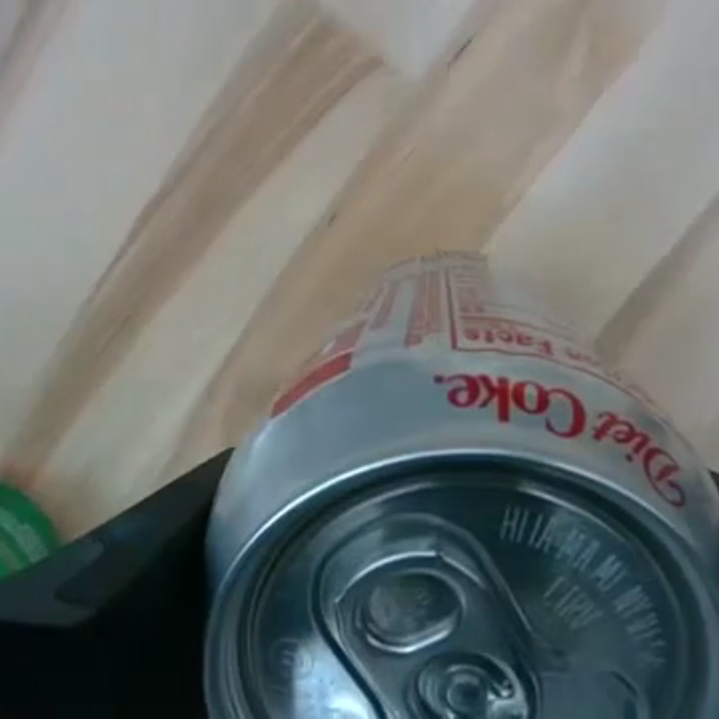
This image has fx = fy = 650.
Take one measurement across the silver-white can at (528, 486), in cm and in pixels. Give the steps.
Physical size ≈ 5.8 cm
Endpoints: (220, 486), (714, 486)
Size in pixels = 714 - 220 = 494 px
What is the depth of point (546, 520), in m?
0.066
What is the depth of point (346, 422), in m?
0.069
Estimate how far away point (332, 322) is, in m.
0.198
